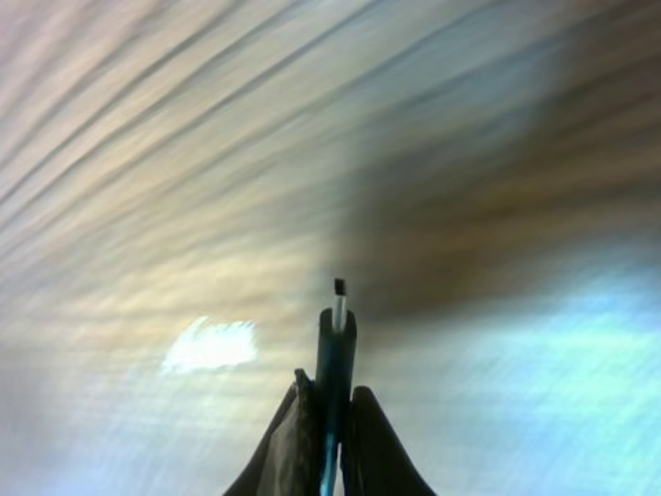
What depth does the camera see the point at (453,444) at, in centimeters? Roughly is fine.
11 centimeters
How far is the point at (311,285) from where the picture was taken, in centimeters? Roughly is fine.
10 centimeters
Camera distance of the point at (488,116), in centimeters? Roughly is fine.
7 centimeters
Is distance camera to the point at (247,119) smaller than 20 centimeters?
yes
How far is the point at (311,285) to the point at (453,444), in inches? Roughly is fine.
2 inches
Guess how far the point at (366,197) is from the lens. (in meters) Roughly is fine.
0.09 meters
